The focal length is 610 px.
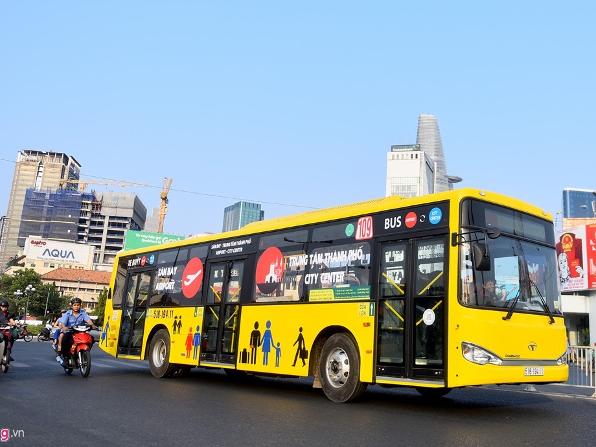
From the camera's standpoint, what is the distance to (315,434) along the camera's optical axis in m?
6.84

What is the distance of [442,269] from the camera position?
28.8 feet

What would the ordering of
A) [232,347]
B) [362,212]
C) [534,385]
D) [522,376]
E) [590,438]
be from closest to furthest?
[590,438], [522,376], [362,212], [232,347], [534,385]

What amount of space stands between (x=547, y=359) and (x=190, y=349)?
7.57 meters

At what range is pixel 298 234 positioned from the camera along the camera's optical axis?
11500mm

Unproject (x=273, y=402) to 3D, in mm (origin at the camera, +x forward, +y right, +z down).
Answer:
(9806, -390, 2878)

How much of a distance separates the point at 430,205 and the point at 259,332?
4345 millimetres

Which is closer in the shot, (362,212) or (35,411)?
(35,411)

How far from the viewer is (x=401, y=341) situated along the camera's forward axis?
29.7 feet

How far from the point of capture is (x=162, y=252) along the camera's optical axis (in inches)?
612

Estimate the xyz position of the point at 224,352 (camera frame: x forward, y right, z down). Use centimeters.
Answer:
(1253, -151, 265)

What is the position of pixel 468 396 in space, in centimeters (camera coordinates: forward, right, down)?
(1196, 333, 339)

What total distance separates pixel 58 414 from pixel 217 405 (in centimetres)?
236

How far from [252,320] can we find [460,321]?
15.9 ft

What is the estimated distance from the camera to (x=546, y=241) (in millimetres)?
9761

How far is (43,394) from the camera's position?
960 cm

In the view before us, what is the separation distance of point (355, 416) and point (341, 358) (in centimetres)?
177

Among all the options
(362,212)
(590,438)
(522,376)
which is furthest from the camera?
(362,212)

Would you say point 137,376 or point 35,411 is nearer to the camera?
point 35,411

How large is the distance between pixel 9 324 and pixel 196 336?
3.77m

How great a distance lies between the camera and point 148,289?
15622 millimetres

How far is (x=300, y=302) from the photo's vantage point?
36.1 ft

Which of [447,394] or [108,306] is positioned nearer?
[447,394]
